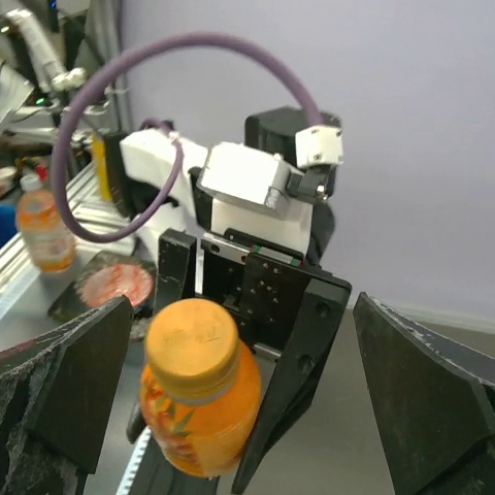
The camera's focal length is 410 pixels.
> If the white bottle cap at pixel [30, 183] and the squat orange bottle at pixel [199, 397] were packed into a tray keeping their left-to-right order from the photo, which end would the squat orange bottle at pixel [199, 397] go in, right or left?
right
> From the camera's view, does putting your hand on the left side of the white bottle cap at pixel [30, 183] and pushing move the white bottle cap at pixel [30, 183] toward the squat orange bottle at pixel [199, 397]?
yes
